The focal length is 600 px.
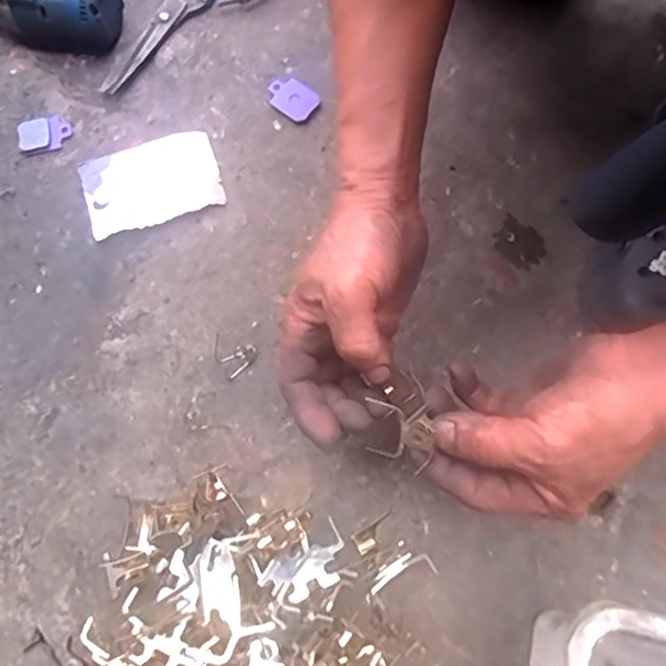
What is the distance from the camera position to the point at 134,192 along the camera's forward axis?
469 millimetres

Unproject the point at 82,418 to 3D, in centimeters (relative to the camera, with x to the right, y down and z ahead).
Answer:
(-17.6, 5.8, 42.7)

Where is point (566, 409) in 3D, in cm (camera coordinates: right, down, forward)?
(11.0, 3.4, 29.7)

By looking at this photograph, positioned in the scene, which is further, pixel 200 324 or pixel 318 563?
pixel 200 324

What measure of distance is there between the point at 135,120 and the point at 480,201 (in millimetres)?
295

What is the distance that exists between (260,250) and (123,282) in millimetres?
108

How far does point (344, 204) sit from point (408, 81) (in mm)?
76

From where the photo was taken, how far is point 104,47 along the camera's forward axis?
1.692 ft

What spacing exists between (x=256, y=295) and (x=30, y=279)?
6.99 inches

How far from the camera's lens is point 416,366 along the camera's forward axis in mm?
446

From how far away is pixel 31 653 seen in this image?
0.388 metres

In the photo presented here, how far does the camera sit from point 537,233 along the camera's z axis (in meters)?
0.472

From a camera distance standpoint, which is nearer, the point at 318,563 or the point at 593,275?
the point at 318,563

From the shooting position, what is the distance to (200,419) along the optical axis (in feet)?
1.394

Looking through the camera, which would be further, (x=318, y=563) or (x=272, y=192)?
(x=272, y=192)

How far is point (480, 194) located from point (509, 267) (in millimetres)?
66

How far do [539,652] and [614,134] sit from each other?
1.329 feet

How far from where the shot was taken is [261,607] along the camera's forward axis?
34.8 cm

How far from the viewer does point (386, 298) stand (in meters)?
0.326

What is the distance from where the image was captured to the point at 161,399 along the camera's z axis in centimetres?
43.2

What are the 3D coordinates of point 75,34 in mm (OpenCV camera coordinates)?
(-229, -266, 501)

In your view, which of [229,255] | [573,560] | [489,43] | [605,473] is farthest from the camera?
[489,43]

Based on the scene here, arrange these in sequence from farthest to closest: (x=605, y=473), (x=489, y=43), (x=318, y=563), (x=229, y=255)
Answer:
1. (x=489, y=43)
2. (x=229, y=255)
3. (x=318, y=563)
4. (x=605, y=473)
